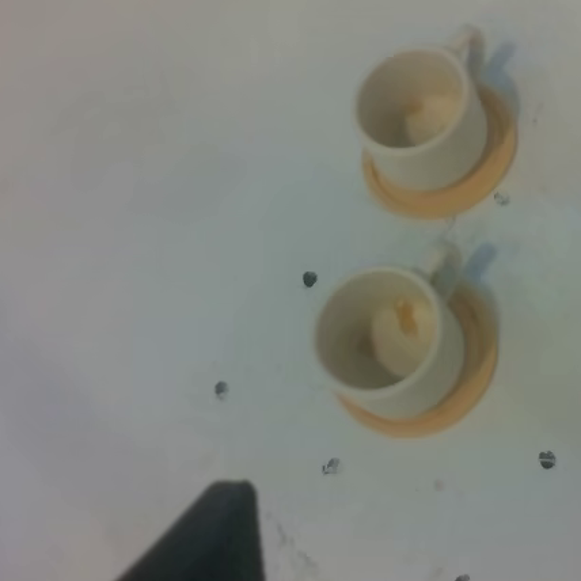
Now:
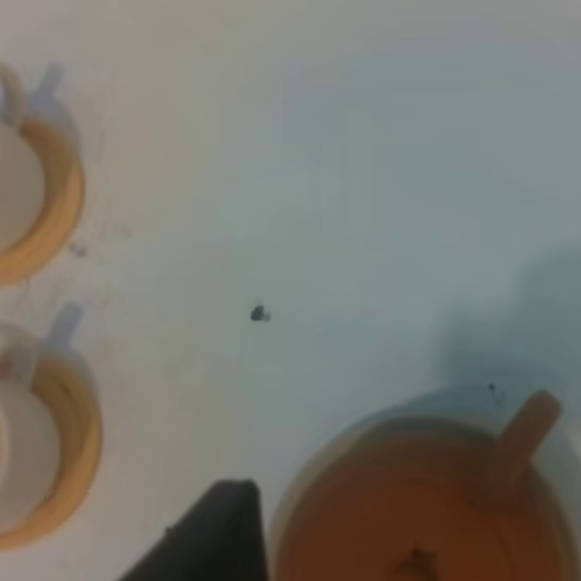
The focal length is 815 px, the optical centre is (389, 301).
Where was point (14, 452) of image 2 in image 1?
[433, 349]
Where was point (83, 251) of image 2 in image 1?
[505, 201]
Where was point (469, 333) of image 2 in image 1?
out of view
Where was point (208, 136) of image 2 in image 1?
out of view
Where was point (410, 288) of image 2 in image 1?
out of view
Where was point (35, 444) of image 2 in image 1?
[445, 350]
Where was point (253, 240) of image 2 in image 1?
out of view
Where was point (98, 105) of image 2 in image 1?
[541, 79]
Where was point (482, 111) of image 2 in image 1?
out of view
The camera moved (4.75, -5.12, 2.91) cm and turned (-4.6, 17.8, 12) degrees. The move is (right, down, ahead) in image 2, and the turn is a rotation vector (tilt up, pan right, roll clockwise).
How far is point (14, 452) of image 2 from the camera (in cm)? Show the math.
Match in image 1: (433, 349)
Lens distortion: small
With the camera's turn undone = (433, 349) rotated by (4.6, -17.8, -12) degrees = (179, 301)
Parallax in x = 179 - 14 = 165 px
Pixels from centre = 179 - 389 = -210 px
Depth = (focal length × move right - pixels from centre × move ahead) / parallax = (815 × 4.75 - (-210) × 2.91) / 165 = (3871.25 - (-611.1)) / 165 = 4482.35 / 165 = 27.2 cm
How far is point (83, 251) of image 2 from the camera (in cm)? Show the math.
Match in image 1: (505, 201)
Lens distortion: small
With the camera's turn undone = (505, 201) rotated by (4.6, -17.8, -12) degrees = (220, 137)
Parallax in x = 220 - 83 = 137 px
Pixels from centre = 220 - 389 = -169 px
Depth = (focal length × move right - pixels from centre × move ahead) / parallax = (815 × 4.75 - (-169) × 2.91) / 137 = (3871.25 - (-491.79)) / 137 = 4363.04 / 137 = 31.8 cm
